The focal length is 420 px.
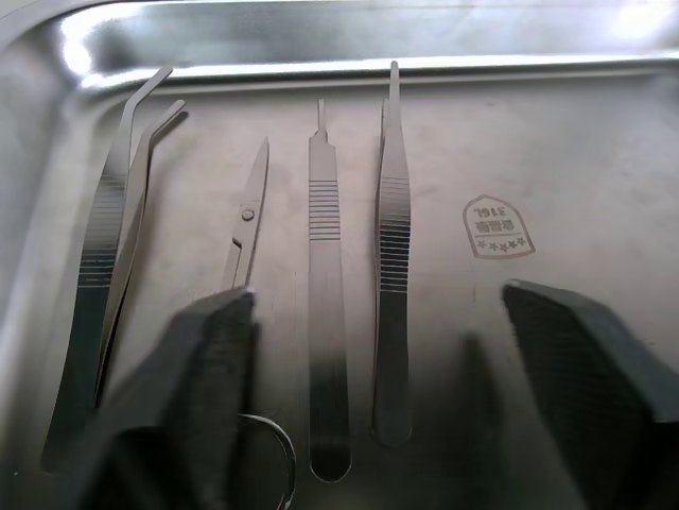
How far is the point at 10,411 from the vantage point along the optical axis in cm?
9.2

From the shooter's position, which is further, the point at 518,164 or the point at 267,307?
the point at 518,164

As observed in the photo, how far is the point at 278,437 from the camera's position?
95mm

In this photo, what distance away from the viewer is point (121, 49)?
0.472 ft

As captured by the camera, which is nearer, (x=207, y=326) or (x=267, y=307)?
(x=207, y=326)

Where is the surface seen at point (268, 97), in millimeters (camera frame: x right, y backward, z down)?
(-27, -156, -59)

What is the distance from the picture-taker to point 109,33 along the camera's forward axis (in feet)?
0.46

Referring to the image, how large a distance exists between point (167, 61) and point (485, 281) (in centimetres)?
13.4

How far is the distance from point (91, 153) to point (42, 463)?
9.1 cm

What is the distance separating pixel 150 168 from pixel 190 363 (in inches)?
3.45

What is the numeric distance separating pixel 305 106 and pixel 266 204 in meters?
0.05

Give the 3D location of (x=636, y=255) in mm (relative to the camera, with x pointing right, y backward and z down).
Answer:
(92, -128, 0)

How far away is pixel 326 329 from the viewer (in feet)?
0.36

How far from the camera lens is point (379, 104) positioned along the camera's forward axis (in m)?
0.16

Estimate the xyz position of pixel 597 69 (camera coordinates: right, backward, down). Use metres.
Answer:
(0.113, -0.179, -0.081)

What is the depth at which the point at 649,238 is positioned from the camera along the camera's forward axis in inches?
5.20

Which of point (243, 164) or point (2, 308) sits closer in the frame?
point (2, 308)

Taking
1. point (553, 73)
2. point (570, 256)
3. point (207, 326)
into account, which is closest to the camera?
point (207, 326)

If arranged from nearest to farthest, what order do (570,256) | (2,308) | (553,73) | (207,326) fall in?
(207,326) < (2,308) < (570,256) < (553,73)

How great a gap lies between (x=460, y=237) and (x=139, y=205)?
98 mm

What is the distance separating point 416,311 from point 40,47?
145 millimetres

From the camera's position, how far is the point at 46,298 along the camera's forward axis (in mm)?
106

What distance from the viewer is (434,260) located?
0.12 metres
